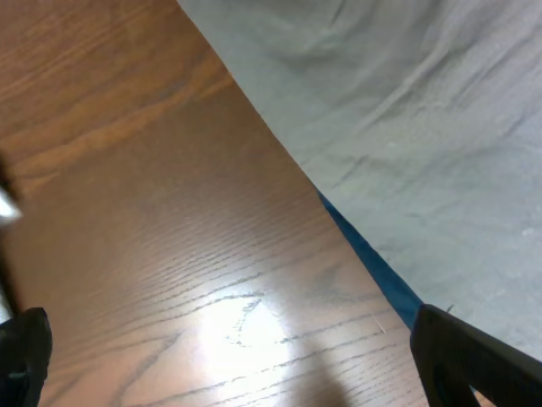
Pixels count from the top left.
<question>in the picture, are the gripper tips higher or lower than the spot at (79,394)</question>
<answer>higher</answer>
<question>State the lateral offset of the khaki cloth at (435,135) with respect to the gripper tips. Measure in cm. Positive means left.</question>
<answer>-16.7</answer>
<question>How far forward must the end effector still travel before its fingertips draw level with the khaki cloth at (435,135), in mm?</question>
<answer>221</answer>
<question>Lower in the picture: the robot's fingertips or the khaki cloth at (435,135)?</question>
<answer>the robot's fingertips</answer>
